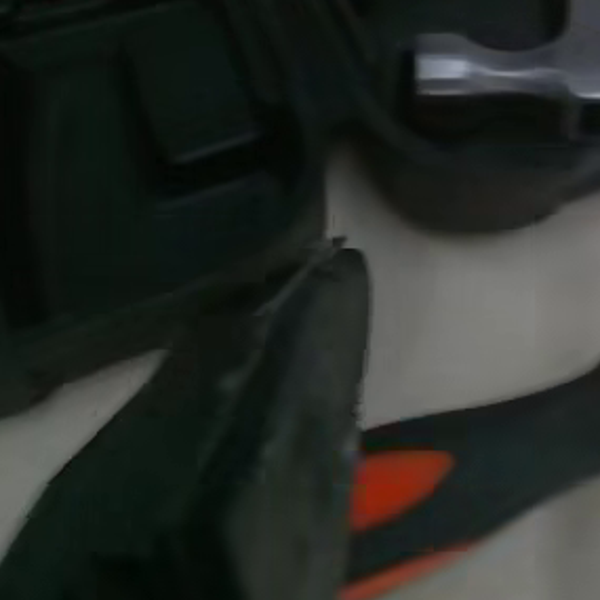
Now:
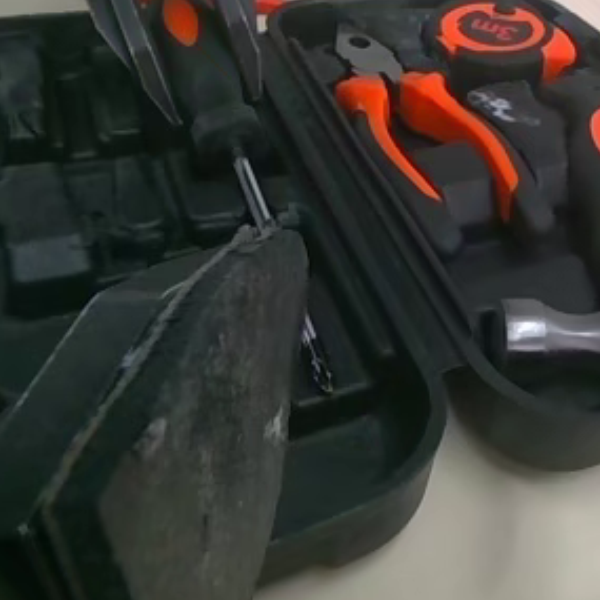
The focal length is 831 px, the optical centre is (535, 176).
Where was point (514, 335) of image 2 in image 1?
[426, 78]
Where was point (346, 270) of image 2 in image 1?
[236, 1]
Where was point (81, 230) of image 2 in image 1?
out of view
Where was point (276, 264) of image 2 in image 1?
on the gripper
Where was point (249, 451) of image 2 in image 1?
on the gripper
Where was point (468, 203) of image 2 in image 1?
out of view
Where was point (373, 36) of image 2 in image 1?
out of view
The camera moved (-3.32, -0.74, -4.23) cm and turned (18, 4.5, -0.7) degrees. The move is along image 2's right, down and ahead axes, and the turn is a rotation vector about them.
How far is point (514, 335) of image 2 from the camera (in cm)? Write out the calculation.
In image 1: (426, 78)
Lens distortion: small
Without the rotation = (426, 78) rotated by (-18, -4.5, 0.7) degrees = (356, 340)
Shift in x = 356 - 514 = -158 px
Pixels from centre = 356 - 535 = -179 px
Depth = (focal length * move right - pixels from centre * move ahead) / shift = (831 * (-3.32) - (-179) * (-4.23)) / (-158) = (-2758.92 - 757.17) / (-158) = -3516.09 / (-158) = 22.3 cm
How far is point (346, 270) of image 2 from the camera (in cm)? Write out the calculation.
In image 1: (236, 1)
Lens distortion: small
Without the rotation = (236, 1) rotated by (-18, -4.5, 0.7) degrees = (166, 260)
Shift in x = 166 - 346 = -180 px
Pixels from centre = 166 - 535 = -369 px
Depth = (focal length * move right - pixels from centre * move ahead) / shift = (831 * (-3.32) - (-369) * (-4.23)) / (-180) = (-2758.92 - 1560.87) / (-180) = -4319.79 / (-180) = 24.0 cm
